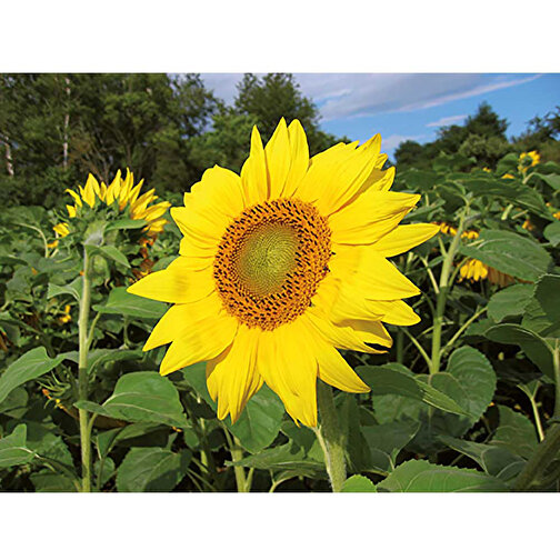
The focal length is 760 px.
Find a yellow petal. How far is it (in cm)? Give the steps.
Pixel: (290, 369)
Edge pixels: (279, 327), (306, 425)
Span in pixels = sqrt((306 - 279)^2 + (425 - 327)^2) = 102 px
Actual span: about 8.3 cm
Distance from the camera = focal length * actual span / span in pixels = 760 * 8.3 / 102 = 61.8 cm
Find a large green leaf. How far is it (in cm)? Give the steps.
Pixel: (438, 479)
Edge pixels: (379, 482), (505, 483)
Span in pixels = sqrt((505 - 379)^2 + (483 - 482)^2) = 126 px
Actual span: about 11.1 cm
Distance from the camera = focal length * actual span / span in pixels = 760 * 11.1 / 126 = 67.0 cm
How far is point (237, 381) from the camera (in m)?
0.629
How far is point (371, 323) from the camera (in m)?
0.605
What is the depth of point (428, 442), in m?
0.960
